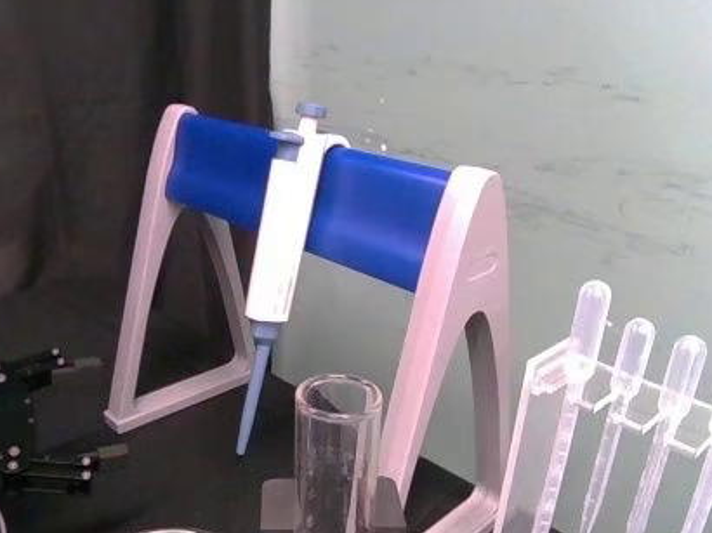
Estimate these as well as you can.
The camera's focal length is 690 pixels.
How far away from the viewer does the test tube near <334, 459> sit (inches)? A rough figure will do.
5 in

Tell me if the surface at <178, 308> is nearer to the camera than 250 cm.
yes

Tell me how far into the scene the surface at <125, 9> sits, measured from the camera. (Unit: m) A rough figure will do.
0.80 m

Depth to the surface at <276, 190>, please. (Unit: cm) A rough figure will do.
41 cm

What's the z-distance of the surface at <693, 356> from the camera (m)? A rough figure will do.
0.32 m

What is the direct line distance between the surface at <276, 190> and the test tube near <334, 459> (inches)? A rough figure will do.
11 in

